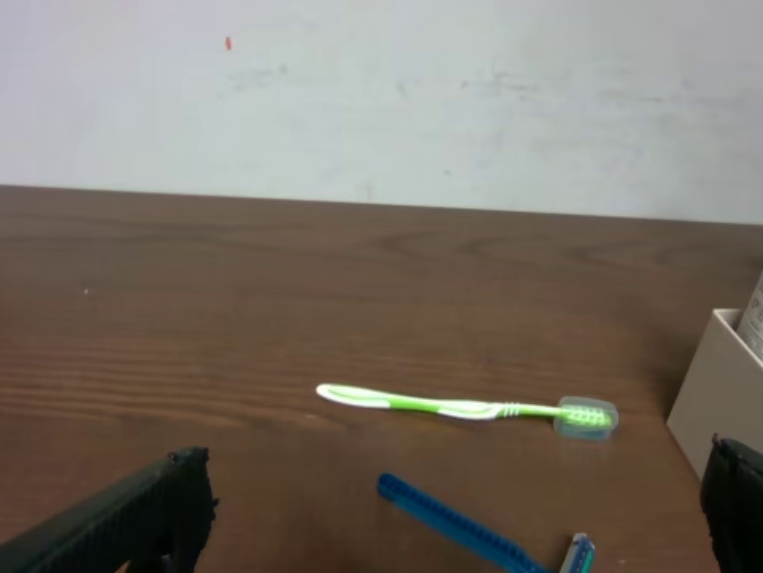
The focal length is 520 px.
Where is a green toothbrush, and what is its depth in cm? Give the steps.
Location: (587, 419)
Opposite edges: (320, 385), (617, 422)
Apparent span = √((617 - 320)² + (422 - 385)²) = 299 px
Actual span ≈ 19.3 cm
Distance from the camera = focal length × actual span / apparent span = 520 × 19.3 / 299 = 33.6 cm
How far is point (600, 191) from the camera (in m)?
0.611
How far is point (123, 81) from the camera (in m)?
0.535
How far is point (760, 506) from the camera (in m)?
0.071
